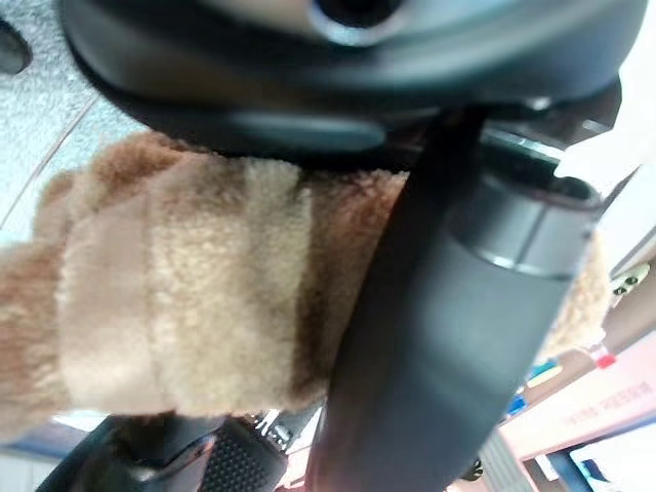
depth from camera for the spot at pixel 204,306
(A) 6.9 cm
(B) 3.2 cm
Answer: (A)
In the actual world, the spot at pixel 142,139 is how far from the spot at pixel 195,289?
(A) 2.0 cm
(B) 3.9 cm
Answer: (B)
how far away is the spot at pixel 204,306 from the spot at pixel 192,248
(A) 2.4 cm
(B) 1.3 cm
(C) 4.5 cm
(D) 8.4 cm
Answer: (B)
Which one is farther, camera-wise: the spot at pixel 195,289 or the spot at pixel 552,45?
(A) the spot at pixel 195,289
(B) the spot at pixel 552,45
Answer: (A)
